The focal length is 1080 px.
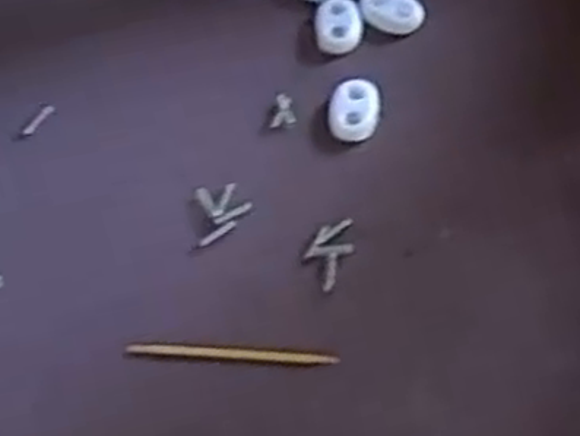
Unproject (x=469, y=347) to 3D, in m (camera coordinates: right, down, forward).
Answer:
(0.053, 0.039, 0.319)

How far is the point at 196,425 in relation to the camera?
31.8 centimetres

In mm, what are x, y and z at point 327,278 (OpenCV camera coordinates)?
(12, 19, 335)

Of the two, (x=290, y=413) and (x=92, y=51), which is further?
(x=92, y=51)

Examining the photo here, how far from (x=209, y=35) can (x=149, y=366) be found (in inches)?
4.86

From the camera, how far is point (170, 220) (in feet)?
1.153

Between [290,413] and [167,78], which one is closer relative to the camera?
[290,413]

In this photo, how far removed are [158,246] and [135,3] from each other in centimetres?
10.1

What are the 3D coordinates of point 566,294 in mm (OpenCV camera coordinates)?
(84, 24, 324)

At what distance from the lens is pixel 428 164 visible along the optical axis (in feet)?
1.155

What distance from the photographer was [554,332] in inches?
12.51

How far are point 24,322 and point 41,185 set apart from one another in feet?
0.154

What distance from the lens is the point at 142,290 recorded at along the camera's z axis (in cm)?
34.1

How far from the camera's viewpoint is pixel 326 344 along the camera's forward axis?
12.77 inches

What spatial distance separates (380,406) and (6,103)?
165mm

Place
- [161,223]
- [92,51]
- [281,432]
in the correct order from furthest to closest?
[92,51], [161,223], [281,432]

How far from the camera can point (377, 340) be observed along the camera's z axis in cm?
32.3

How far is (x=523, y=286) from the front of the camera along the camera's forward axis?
1.072 ft

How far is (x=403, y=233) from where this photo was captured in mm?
340

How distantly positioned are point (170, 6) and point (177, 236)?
0.094m

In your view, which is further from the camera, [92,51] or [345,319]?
[92,51]

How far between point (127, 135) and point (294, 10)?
7.4cm

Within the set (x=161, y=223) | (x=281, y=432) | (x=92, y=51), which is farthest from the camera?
(x=92, y=51)
